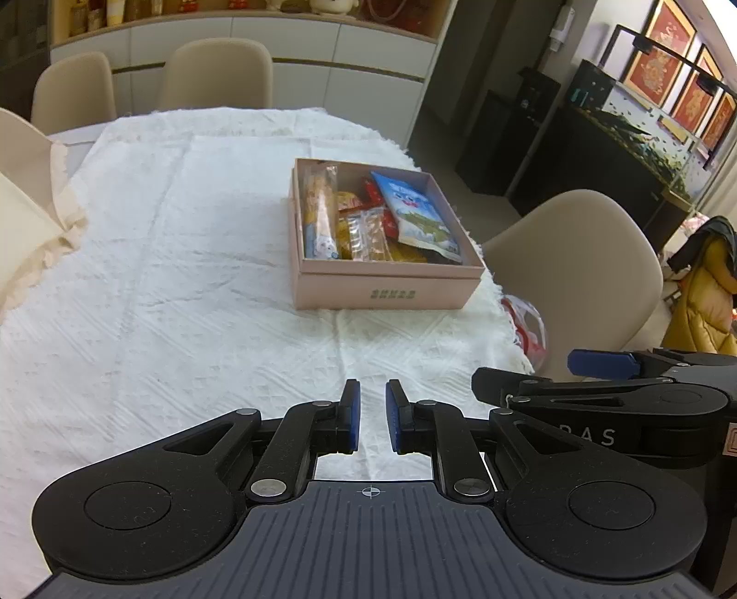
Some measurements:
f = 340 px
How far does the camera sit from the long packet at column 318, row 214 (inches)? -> 14.7 inches
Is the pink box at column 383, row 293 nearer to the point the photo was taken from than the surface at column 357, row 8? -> yes
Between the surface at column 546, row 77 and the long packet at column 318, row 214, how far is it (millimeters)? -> 2212 millimeters
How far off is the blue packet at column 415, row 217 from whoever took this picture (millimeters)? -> 388 millimeters
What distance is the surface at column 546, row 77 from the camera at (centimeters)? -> 164.4 centimeters
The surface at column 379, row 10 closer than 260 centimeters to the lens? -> yes
